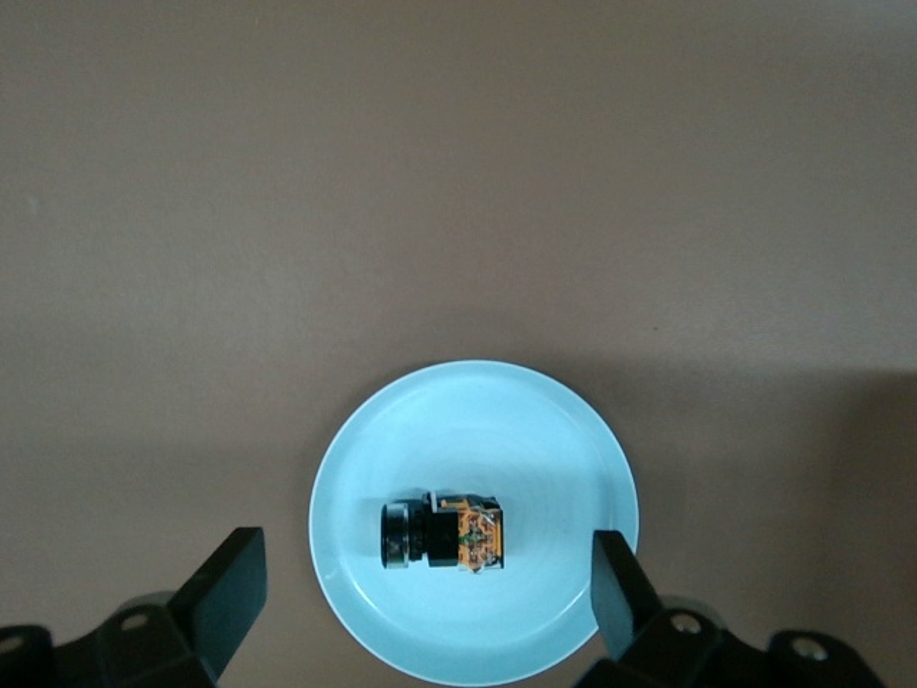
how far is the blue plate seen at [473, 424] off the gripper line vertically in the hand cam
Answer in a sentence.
From the hand camera's perspective, the blue plate seen at [473, 424] is offset from the gripper centerline by 0.5 centimeters up.
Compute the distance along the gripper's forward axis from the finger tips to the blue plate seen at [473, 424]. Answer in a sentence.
The forward offset of the blue plate seen at [473, 424] from the gripper's fingertips along the approach axis is 16.0 centimeters.
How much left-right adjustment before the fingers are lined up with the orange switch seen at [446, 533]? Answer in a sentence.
The lateral move that lines the hand up with the orange switch seen at [446, 533] is 0.1 centimeters to the right.
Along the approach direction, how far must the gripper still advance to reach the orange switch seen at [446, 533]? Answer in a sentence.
The gripper's remaining advance to be level with the orange switch seen at [446, 533] is 13.1 centimeters.
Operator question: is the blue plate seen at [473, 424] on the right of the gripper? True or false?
true
